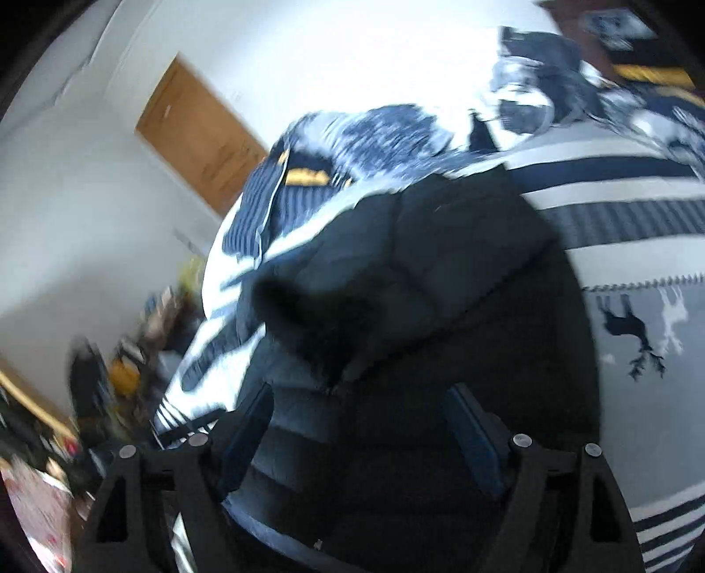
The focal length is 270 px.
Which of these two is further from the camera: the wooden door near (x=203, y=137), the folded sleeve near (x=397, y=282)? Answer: Measured from the camera, the farther of the wooden door near (x=203, y=137) and the folded sleeve near (x=397, y=282) is the wooden door.
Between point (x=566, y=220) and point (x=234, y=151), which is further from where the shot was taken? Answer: Out of point (x=234, y=151) and point (x=566, y=220), the one further from the camera is point (x=234, y=151).
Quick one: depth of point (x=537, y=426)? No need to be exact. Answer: From the lens, point (x=537, y=426) is about 7 in away.
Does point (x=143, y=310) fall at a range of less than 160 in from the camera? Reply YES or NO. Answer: YES
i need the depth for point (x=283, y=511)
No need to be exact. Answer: The camera is separated from point (x=283, y=511) by 9 in.
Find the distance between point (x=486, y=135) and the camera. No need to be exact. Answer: The photo places point (x=486, y=135) at a depth of 20 in.
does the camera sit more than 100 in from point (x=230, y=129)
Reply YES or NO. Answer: NO
